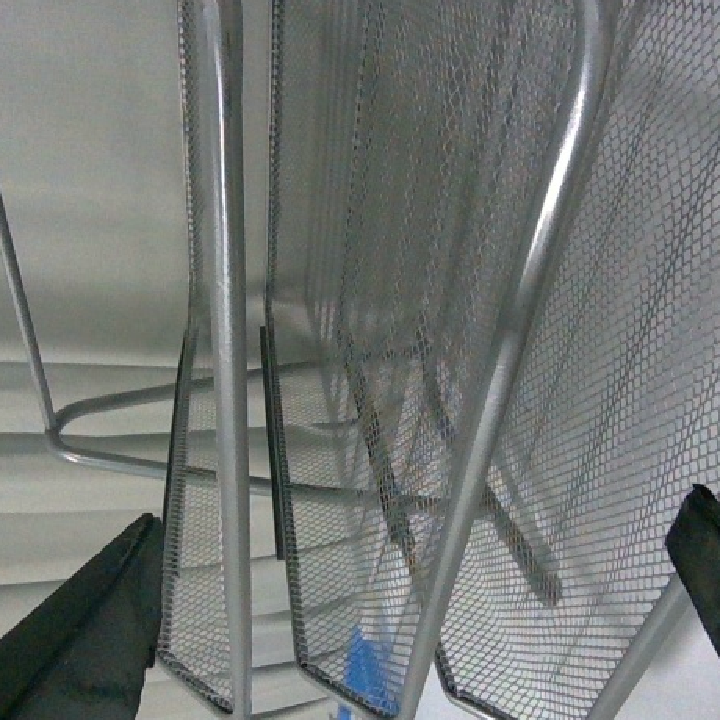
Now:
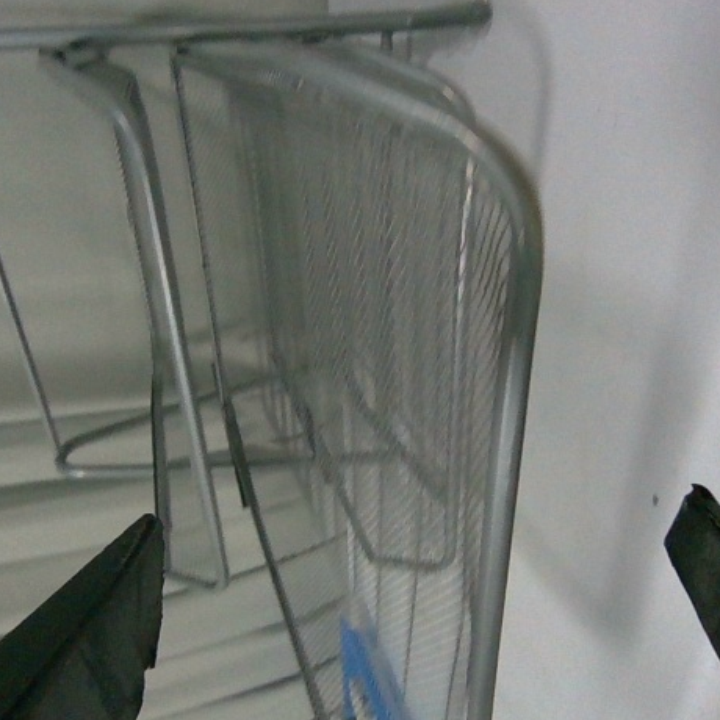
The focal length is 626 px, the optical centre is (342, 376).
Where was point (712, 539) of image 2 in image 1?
on the gripper
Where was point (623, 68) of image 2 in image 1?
out of view
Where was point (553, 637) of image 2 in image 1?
out of view
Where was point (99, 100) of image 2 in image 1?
out of view
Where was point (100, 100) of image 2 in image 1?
out of view
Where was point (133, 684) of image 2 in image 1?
on the gripper
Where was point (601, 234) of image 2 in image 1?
out of view
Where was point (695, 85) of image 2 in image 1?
out of view
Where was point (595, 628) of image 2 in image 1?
out of view
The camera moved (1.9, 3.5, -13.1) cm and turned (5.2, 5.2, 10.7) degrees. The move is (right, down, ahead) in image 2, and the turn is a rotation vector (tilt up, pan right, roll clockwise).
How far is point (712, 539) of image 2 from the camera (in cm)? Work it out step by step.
Same point in image 1: it moves with the camera, so can't triangulate
Depth by eye ≈ 9.0 cm
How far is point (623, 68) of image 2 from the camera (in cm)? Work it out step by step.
Same point in image 1: out of view, so can't triangulate
Depth by eye ≈ 21.6 cm
